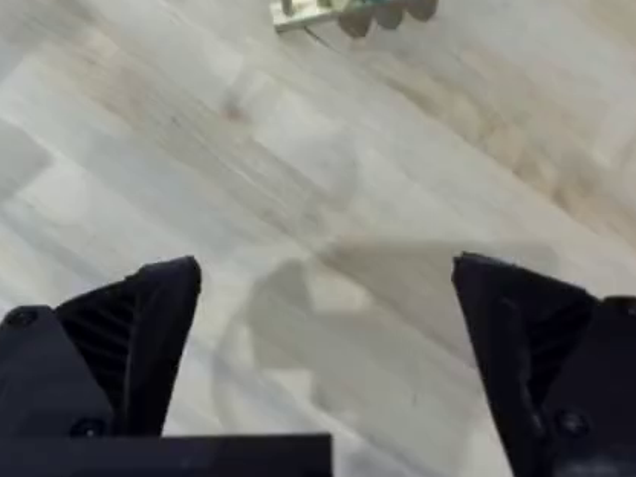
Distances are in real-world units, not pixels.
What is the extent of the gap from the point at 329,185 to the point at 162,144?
12.8 cm

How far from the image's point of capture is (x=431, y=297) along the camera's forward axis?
416mm

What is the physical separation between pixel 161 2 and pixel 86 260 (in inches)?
7.95

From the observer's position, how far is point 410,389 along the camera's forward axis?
416 millimetres

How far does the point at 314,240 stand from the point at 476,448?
0.20 metres

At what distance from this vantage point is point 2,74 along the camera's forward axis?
41.9 centimetres

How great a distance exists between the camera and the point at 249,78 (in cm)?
41.8

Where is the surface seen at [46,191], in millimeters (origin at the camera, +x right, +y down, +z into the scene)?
(-202, -35, 419)

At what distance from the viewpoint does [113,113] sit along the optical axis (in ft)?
1.37

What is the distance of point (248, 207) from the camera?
16.43 inches

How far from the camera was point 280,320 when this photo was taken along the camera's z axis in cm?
41.7

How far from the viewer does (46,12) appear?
1.376 feet

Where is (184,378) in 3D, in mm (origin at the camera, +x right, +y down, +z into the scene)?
(-99, 104, 417)

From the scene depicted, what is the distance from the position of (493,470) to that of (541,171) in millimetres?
225
